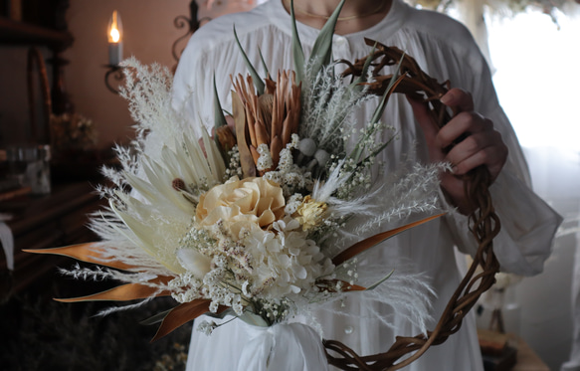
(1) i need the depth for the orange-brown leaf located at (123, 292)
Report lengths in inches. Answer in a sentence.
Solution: Relative to the camera, the orange-brown leaf located at (123, 292) sits at a depth of 33.5 inches.
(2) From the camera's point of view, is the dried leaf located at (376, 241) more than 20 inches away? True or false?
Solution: True.
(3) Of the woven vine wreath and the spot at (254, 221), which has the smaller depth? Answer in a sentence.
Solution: Of the two, the woven vine wreath and the spot at (254, 221), the one nearest the camera is the spot at (254, 221).
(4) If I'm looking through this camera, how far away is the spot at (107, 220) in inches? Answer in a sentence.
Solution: The estimated depth of the spot at (107, 220) from the camera is 35.0 inches.
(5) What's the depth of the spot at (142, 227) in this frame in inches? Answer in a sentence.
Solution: The estimated depth of the spot at (142, 227) from the camera is 33.2 inches.
